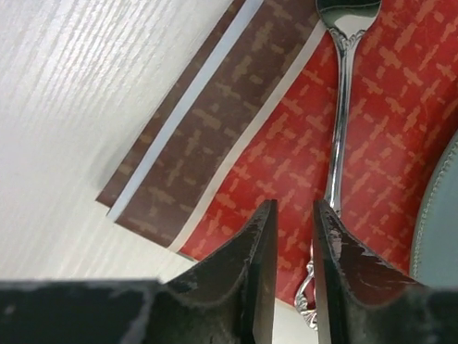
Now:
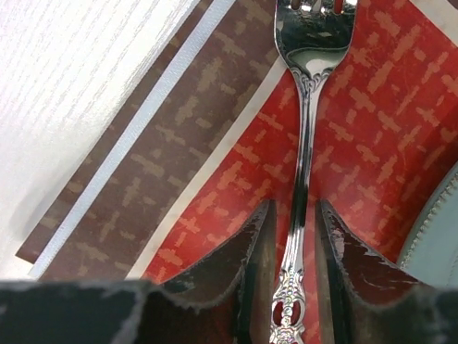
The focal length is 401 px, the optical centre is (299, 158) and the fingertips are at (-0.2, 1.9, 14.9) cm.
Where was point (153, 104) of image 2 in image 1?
[213, 63]
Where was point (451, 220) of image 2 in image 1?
out of view
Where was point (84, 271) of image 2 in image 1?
[154, 212]
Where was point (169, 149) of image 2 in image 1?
[226, 104]
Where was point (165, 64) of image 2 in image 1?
[224, 28]
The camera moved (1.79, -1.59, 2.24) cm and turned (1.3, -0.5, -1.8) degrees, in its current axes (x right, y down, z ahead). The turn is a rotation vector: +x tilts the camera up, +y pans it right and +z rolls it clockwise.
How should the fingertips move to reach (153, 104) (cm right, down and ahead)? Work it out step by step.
Match in image 1: (213, 63)
Lens distortion: small
Corrected for the turn = (213, 63) rotated by (-1.3, 0.5, 1.8) degrees = (220, 70)
Parallax in x = 220 - 153 = 67 px
Pixels from centre = 220 - 299 = -79 px
Depth = (focal length × move right - pixels from centre × move ahead) / parallax = (401 × 1.79 - (-79) × 2.24) / 67 = (717.79 - (-176.96)) / 67 = 894.75 / 67 = 13.4 cm
Right of the camera = (x - centre x) × depth / focal length = (153 - 299) × 13.4 / 401 = -4.9 cm
Down from the camera = (y - centre y) × depth / focal length = (104 - 158) × 13.4 / 401 = -1.8 cm
From the fingertips = (right, down, depth) - fingertips = (-4.9, -1.8, 13.4) - (-0.2, 1.9, 14.9) = (-4.7, -3.7, -1.5) cm
Would the fingertips close on that exact spot? no
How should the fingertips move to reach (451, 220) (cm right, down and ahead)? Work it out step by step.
Match in image 1: out of view, so can't triangulate
Depth by eye ≈ 14.9 cm
Right of the camera = (x - centre x) × depth / focal length = (451 - 299) × 14.9 / 401 = 5.6 cm
Down from the camera = (y - centre y) × depth / focal length = (220 - 158) × 14.9 / 401 = 2.3 cm
From the fingertips = (right, down, depth) - fingertips = (5.6, 2.3, 14.9) - (-0.2, 1.9, 14.9) = (5.8, 0.4, 0.0) cm
Would the fingertips close on that exact spot? no
